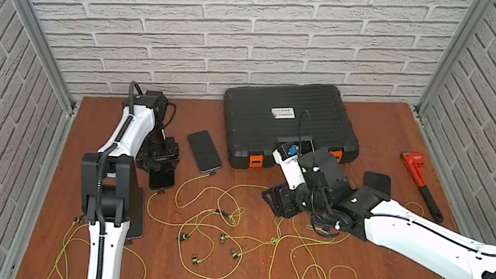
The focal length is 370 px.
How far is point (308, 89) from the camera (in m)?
1.192
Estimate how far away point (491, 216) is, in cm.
94.7
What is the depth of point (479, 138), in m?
0.998
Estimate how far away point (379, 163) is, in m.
1.088
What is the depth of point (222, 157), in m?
1.098
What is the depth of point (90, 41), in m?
1.086
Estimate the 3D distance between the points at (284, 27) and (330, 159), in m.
0.546
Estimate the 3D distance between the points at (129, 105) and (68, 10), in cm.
41.2
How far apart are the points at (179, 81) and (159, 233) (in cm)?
49.8
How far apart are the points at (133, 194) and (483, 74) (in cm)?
94.4
